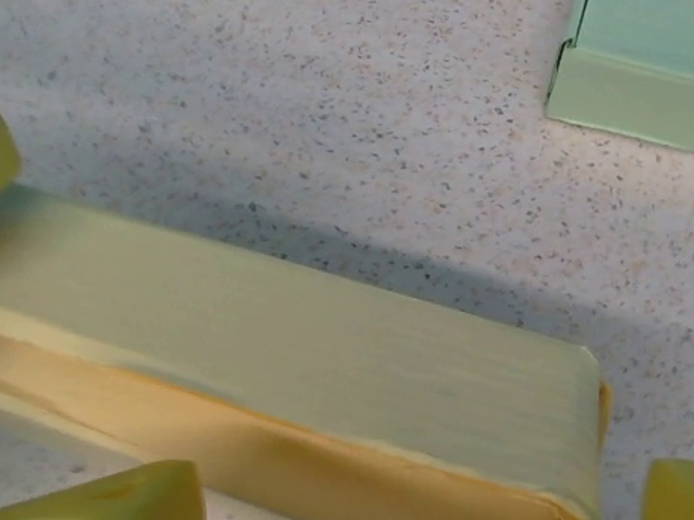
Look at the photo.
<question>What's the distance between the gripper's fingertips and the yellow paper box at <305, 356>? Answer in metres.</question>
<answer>0.033</answer>
